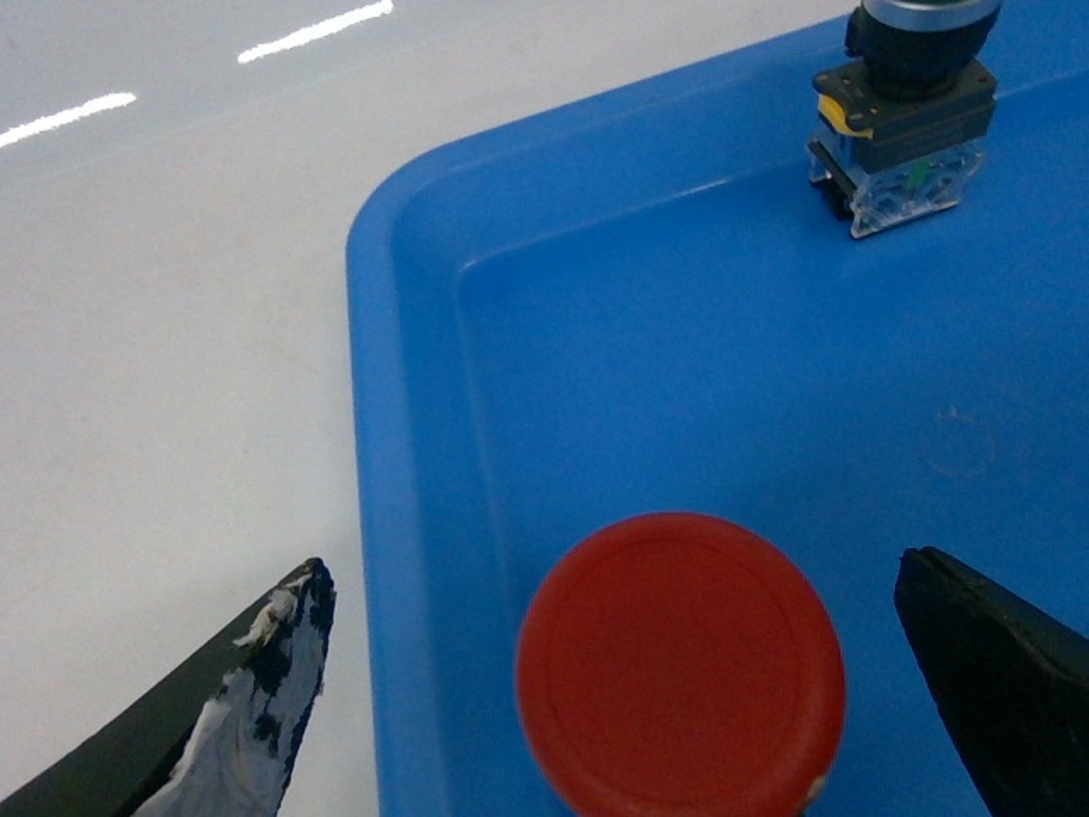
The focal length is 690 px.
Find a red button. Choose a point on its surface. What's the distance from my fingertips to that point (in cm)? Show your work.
Where the fingertips would meet: at (618, 582), depth ≈ 10.0 cm
Red button: at (681, 669), depth ≈ 7.9 cm
Forward = object depth − fingertip depth = 7.9 − 10.0 = -2.1 cm
Right of the fingertips ≈ 0.5 cm
Down from the fingertips ≈ 0.5 cm
Straight-line distance = √(forward² + right² + down²) = √((-2.1)² + 0.5² + 0.5²) = 2.2 cm
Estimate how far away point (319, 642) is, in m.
0.097
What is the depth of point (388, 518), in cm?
15.0
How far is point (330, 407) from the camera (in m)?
0.208
